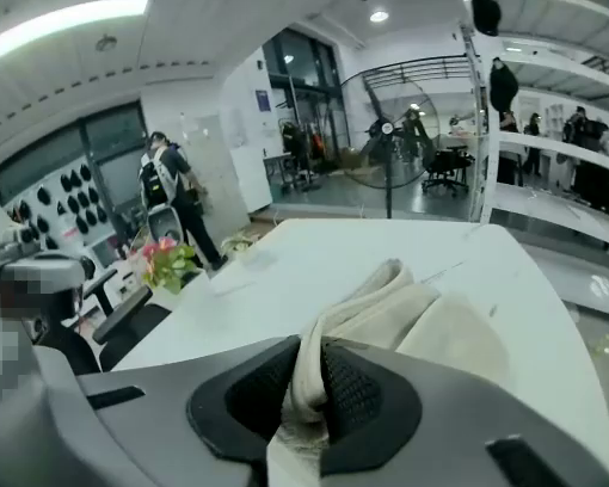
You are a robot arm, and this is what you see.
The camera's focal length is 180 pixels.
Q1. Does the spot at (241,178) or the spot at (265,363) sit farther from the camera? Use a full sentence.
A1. Looking at the spot at (241,178) and the spot at (265,363), the one further back is the spot at (241,178).

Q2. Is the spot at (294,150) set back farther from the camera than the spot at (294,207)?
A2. Yes.

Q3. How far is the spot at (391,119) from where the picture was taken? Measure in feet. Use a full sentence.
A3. By my estimate, the spot at (391,119) is 3.1 feet from the camera.

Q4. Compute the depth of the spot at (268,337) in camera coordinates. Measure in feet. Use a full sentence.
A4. Along the camera's viewing axis, the spot at (268,337) is 0.8 feet out.

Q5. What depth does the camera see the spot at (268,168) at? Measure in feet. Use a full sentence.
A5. By my estimate, the spot at (268,168) is 11.0 feet from the camera.

